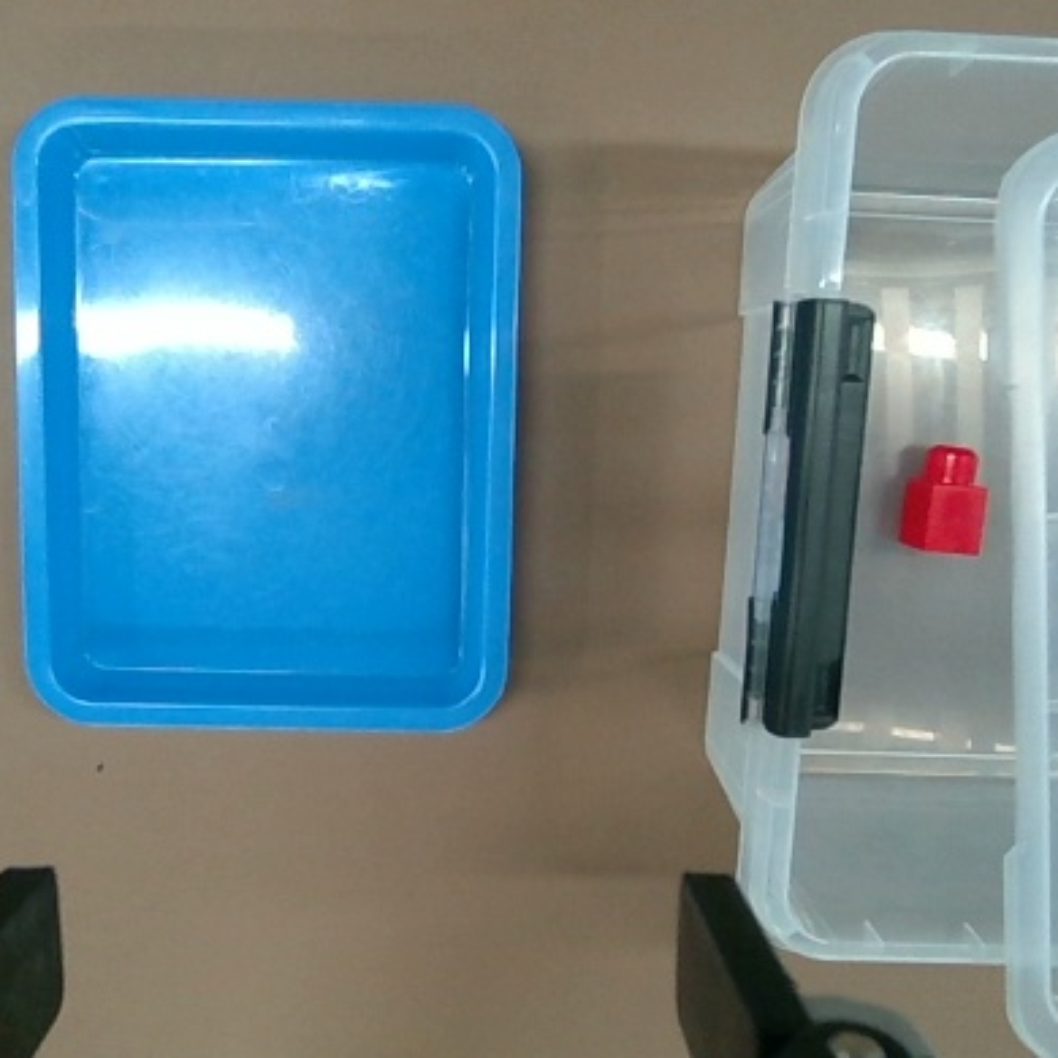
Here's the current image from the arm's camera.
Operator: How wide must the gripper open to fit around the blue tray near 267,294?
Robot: 10.4 inches
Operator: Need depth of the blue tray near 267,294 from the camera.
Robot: 22.7 inches
